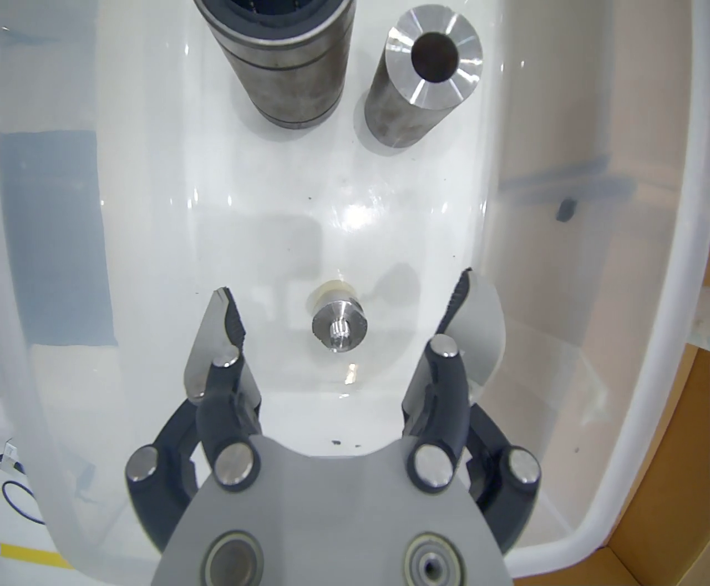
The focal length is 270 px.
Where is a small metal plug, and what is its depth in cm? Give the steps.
Position in the image: (339, 328)
Edges: (319, 338), (358, 303)
Apparent size = sqrt((358 - 319)**2 + (338 - 303)**2) = 52 px
Physical size ~ 2.4 cm
Depth = focal length * physical size / apparent size = 270 * 2.4 / 52 = 12.5 cm
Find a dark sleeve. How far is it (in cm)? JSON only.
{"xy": [288, 61], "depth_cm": 8.2}
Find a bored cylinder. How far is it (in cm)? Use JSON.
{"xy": [419, 77], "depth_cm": 9.5}
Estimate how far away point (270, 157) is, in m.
0.144
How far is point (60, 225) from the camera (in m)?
0.142
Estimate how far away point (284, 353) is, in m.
0.170
